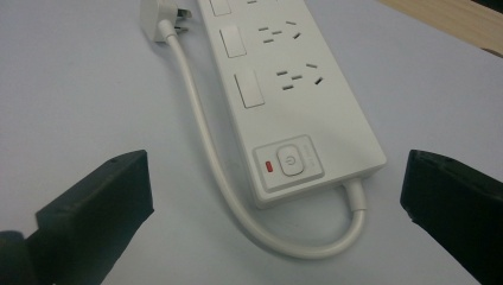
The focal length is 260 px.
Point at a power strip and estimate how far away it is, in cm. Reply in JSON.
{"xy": [307, 140], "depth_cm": 16.1}
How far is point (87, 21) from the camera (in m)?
0.23
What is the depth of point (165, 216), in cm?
16.6
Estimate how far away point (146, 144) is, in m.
0.19
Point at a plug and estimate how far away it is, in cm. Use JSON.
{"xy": [173, 14], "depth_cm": 20.4}
